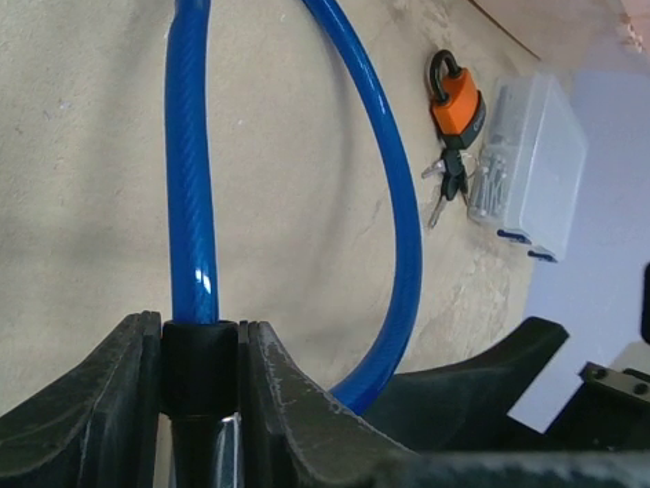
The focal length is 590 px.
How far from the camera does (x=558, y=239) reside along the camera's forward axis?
648 mm

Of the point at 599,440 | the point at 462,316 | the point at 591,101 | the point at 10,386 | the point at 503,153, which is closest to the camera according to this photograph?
the point at 10,386

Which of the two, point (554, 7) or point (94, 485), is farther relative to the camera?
point (554, 7)

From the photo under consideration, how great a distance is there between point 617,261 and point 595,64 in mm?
288

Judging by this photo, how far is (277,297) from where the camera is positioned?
31.6 centimetres

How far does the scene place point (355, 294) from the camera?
1.276 feet

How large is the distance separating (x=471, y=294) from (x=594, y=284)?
272 millimetres

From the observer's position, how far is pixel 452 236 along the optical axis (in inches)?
20.43

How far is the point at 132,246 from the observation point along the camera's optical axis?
225 mm

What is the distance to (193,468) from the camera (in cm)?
13.6

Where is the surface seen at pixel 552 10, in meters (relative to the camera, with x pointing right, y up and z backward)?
(0.162, 0.169, -0.453)

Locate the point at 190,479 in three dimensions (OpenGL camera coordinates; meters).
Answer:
(-0.032, -0.055, -0.136)

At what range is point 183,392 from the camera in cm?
13.5

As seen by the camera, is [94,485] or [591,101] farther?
[591,101]

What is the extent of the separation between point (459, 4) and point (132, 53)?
1.022ft

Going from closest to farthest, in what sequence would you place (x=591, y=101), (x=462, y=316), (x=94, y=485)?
(x=94, y=485) → (x=462, y=316) → (x=591, y=101)

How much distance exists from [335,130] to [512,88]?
267mm

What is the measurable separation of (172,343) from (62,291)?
0.283 ft

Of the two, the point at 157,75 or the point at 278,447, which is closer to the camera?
the point at 278,447

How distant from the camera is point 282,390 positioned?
0.311 feet

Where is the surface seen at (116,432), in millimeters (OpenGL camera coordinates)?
(-32, -29, -86)

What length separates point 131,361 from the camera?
104 millimetres

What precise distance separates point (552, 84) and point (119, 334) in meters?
0.50
